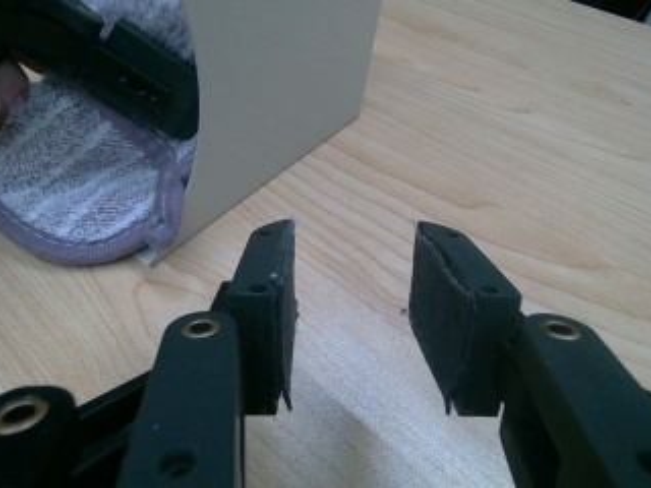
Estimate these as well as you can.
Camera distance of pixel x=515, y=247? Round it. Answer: The depth is 18 cm.
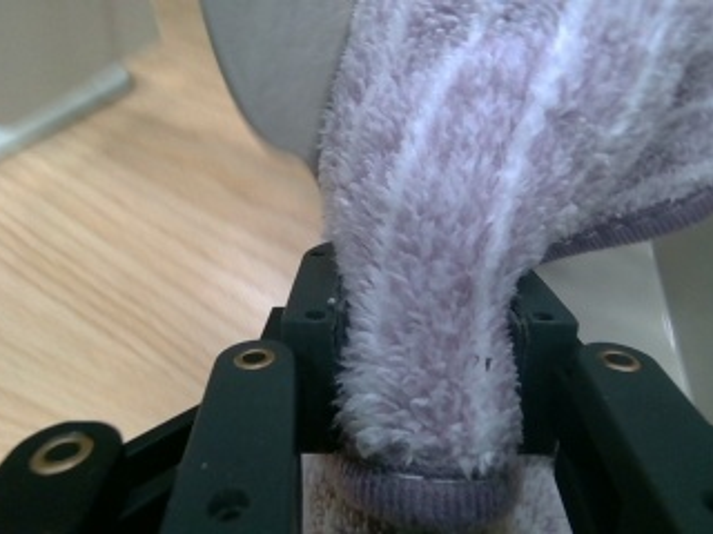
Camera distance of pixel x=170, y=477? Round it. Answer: The depth is 7 cm.
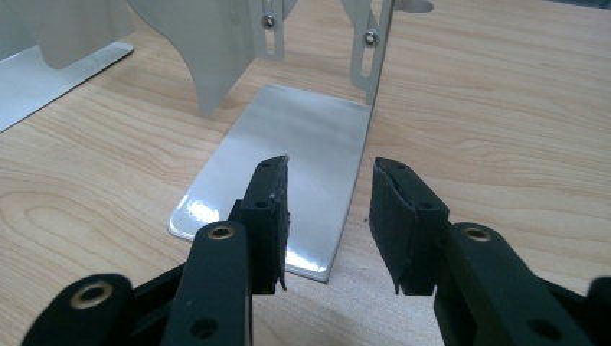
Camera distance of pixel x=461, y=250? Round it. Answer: The depth is 6 cm.
